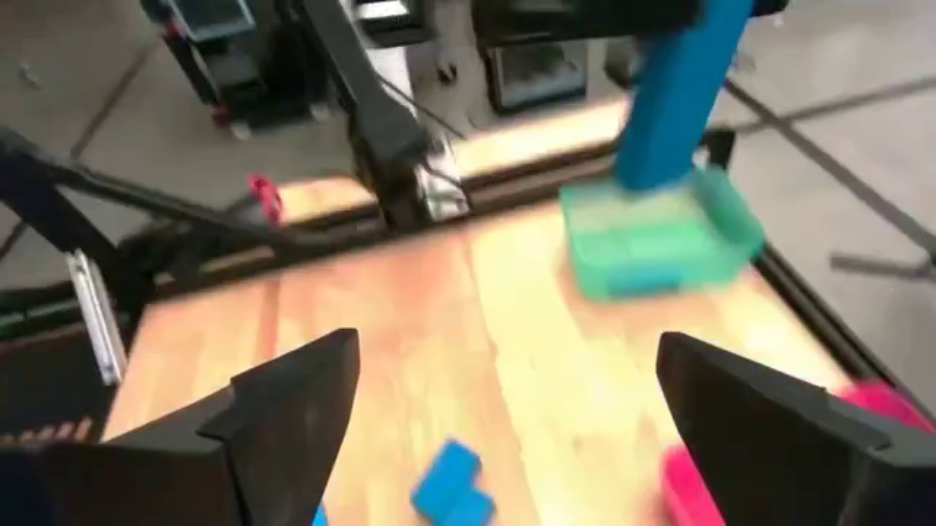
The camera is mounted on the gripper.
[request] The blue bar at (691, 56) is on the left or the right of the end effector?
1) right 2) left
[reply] 1
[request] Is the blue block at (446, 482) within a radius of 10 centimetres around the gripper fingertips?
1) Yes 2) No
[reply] 2
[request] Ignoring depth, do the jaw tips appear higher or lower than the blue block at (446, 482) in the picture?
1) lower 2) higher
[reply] 2
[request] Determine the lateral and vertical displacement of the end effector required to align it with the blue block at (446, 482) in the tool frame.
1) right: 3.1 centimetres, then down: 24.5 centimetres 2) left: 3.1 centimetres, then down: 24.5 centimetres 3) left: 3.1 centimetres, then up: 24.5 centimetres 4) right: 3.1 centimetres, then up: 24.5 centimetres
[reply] 2
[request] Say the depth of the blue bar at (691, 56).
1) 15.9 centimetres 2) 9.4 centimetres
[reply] 1
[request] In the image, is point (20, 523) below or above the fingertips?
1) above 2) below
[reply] 2
